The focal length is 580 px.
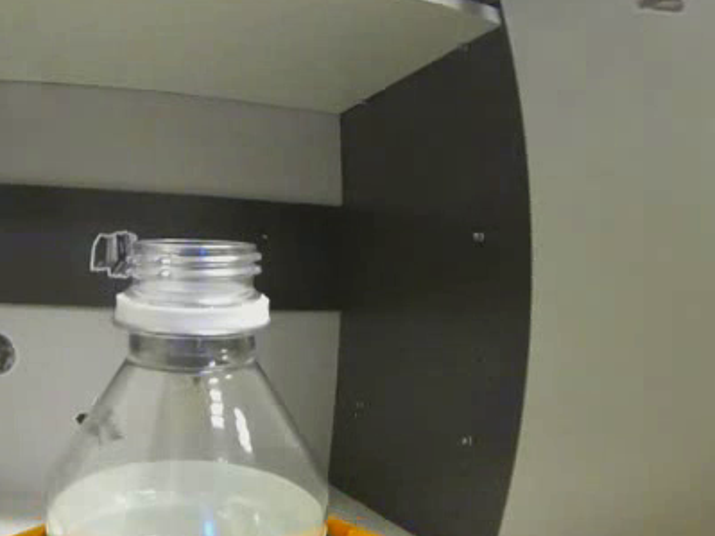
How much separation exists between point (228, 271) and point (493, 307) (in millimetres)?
290

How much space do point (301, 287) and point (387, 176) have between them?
5.66 inches

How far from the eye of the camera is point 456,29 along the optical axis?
382 mm

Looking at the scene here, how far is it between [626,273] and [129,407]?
256mm

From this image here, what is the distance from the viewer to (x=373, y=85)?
0.492m

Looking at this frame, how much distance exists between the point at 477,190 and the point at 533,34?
127mm

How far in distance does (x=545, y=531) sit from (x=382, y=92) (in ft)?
1.372

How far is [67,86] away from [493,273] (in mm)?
400

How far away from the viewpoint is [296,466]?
11.6cm

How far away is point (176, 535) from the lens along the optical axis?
0.312 feet

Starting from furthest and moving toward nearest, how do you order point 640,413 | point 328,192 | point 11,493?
point 328,192 → point 11,493 → point 640,413

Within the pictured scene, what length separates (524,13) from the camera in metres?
0.329

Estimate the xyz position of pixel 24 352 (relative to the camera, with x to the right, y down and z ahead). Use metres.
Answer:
(-0.269, 0.082, 0.407)

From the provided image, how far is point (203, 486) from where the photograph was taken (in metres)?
0.101

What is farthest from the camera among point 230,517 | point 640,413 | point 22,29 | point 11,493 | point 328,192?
point 328,192

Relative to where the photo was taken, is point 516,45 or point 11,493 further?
point 11,493

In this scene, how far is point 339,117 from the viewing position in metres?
0.577

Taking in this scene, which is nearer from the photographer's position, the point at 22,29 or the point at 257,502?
the point at 257,502

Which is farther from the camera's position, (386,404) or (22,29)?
(386,404)

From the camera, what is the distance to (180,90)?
0.488 metres

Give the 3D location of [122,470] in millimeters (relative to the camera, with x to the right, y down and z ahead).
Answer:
(-44, 47, 100)

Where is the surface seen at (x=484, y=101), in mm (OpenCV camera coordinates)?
(95, -129, 383)

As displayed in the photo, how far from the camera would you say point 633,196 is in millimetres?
274
